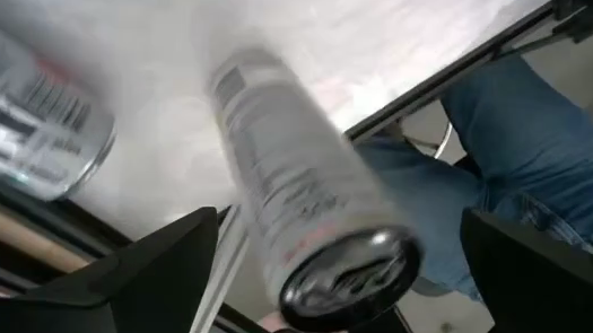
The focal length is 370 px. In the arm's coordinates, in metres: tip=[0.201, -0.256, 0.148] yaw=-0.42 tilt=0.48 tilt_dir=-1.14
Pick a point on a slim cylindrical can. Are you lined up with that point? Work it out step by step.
Slim cylindrical can: pixel (306, 222)
Spot straight below the gripper: (320, 196)
Error right in the image: about -0.006 m
Error up in the image: about -0.005 m
Image right, in the arm's axes = (cos(yaw), sin(yaw)) = (cos(-0.42), sin(-0.42)) = (0.913, -0.408)
Image up, in the arm's axes = (-sin(yaw), cos(yaw)) = (0.408, 0.913)
Move = error right * image right + error up * image up = -0.006 * (0.913, -0.408) + (-0.005) * (0.408, 0.913) = (-0.008, -0.002) m
Goal = tip + move = (0.201, -0.256) + (-0.008, -0.002) = (0.193, -0.258) m
Distance to move = sqrt((-0.008)^2 + (-0.002)^2) = 0.008 m
Lined up (within 0.02 m)? 0.008 < 0.02, so yes
